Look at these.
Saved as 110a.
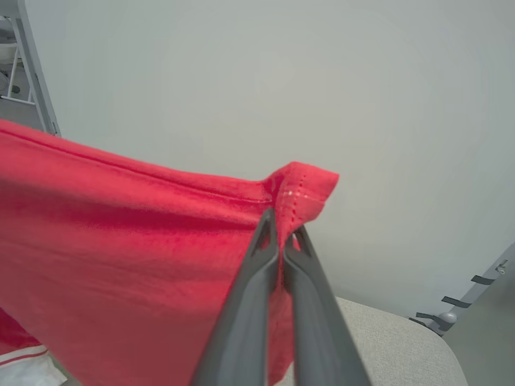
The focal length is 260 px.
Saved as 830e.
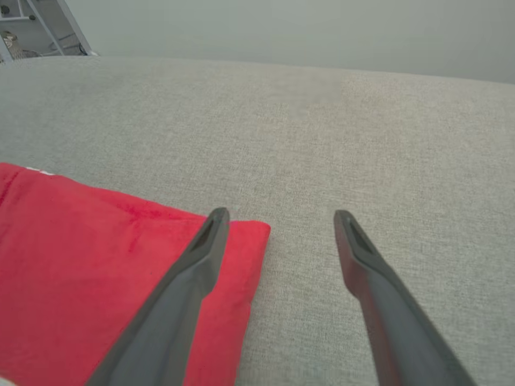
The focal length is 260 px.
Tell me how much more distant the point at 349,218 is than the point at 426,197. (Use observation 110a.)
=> 8.5 centimetres
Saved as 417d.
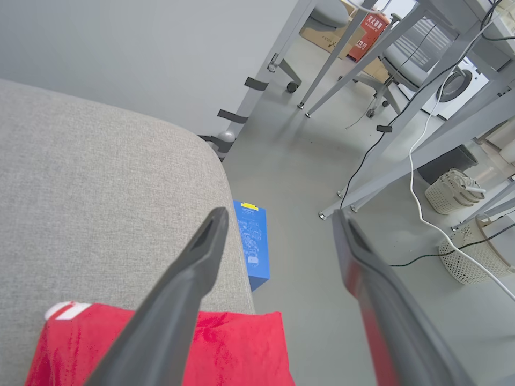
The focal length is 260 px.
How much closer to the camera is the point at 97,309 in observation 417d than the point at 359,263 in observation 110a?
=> 46.8 centimetres
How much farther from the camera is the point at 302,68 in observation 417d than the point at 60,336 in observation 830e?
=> 184.4 centimetres
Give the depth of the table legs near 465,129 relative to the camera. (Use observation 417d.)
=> 63.9 centimetres
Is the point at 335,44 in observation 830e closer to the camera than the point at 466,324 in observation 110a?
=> yes
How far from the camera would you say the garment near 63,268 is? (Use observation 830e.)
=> 17.5 centimetres
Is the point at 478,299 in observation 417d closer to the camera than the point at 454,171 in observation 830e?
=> no
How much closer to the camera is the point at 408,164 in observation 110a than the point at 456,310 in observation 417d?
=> 73.3 centimetres
